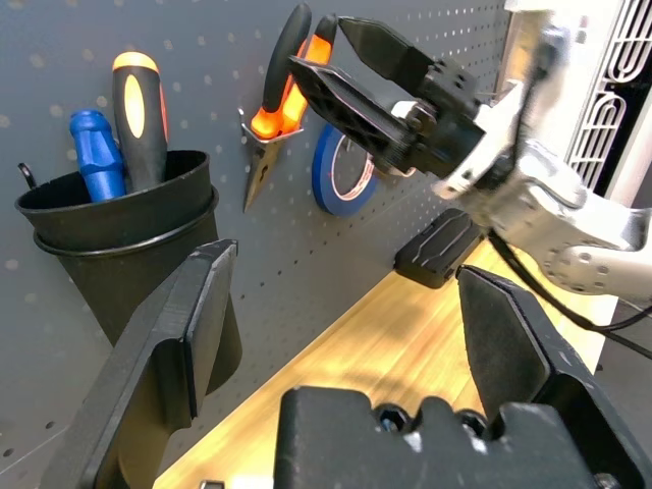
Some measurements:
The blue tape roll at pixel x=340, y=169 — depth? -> About 41.8 centimetres from the camera.
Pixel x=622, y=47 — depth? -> About 74.2 centimetres from the camera.
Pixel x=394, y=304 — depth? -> About 58.0 centimetres from the camera.
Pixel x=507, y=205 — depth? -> About 27.9 centimetres from the camera.
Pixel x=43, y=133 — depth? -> About 22.0 centimetres from the camera.
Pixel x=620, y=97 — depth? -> About 81.3 centimetres from the camera.
